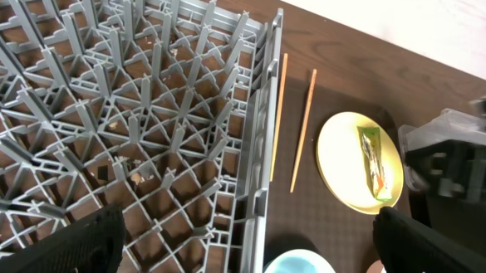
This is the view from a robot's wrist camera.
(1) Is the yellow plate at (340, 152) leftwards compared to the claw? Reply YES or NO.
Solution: NO
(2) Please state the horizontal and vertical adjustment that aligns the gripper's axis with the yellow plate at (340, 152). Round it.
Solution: 6 in right, 7 in down.
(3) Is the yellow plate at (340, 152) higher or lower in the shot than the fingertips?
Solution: Higher.
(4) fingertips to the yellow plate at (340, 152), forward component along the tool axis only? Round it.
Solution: About 14 in.
